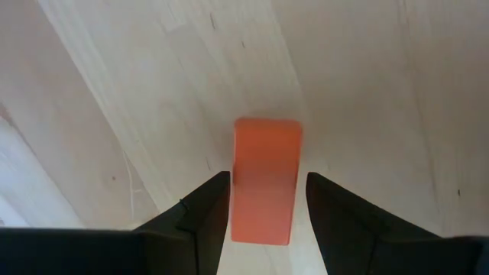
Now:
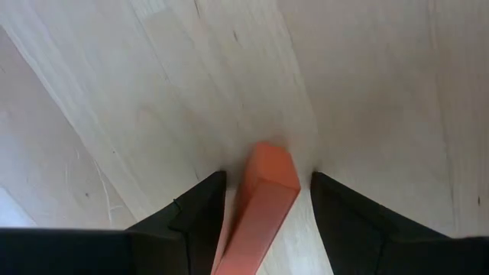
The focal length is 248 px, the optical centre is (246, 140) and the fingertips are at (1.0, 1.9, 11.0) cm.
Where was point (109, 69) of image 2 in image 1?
[140, 72]
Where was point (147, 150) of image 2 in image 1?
[166, 140]
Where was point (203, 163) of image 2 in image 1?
[213, 151]
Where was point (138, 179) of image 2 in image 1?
[157, 166]
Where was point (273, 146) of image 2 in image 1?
[272, 134]
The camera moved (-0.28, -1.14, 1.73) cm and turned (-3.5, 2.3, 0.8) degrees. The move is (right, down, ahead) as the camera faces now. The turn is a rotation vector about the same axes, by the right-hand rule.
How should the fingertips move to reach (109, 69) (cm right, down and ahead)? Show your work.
In image 1: (140, 72)
Lens distortion: small
Without the rotation = (140, 72) rotated by (3.5, -2.3, -0.8) degrees = (125, 56)
Disparity in x = 125 − 109 = 16 px
Pixels from centre = 125 − 246 = -121 px
Depth = (focal length × move right − pixels from centre × move ahead) ÷ disparity = (248 × (-0.28) − (-121) × 1.73) ÷ 16 = (-69.44 − (-209.33)) ÷ 16 = 139.89 ÷ 16 = 8.7 cm
Right of the camera = (x − centre x) × depth ÷ focal length = (109 − 246) × 8.7 ÷ 248 = -4.8 cm
Down from the camera = (y − centre y) × depth ÷ focal length = (69 − 140) × 8.7 ÷ 248 = -2.5 cm
Offset = (right, down, depth) − fingertips = (-4.8, -2.5, 8.7) − (1.0, 1.9, 11.0) = (-5.8, -4.4, -2.3) cm
Between the fingers? no
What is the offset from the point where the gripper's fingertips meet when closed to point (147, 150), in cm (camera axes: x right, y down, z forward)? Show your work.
In image 1: (166, 140)
Lens distortion: small
Without the rotation = (166, 140) rotated by (3.5, -2.3, -0.8) degrees = (155, 126)
Disparity in y = 126 − 150 = -24 px
Pixels from centre = 126 − 140 = -14 px
Depth = (focal length × move down − pixels from centre × move ahead) ÷ disparity = (248 × (-1.14) − (-14) × 1.73) ÷ (-24) = (-282.72 − (-24.22)) ÷ (-24) = -258.5 ÷ (-24) = 10.8 cm
Right of the camera = (x − centre x) × depth ÷ focal length = (147 − 246) × 10.8 ÷ 248 = -4.3 cm
Down from the camera = (y − centre y) × depth ÷ focal length = (150 − 140) × 10.8 ÷ 248 = 0.4 cm
Offset = (right, down, depth) − fingertips = (-4.3, 0.4, 10.8) − (1.0, 1.9, 11.0) = (-5.3, -1.5, -0.2) cm
Between the fingers? no
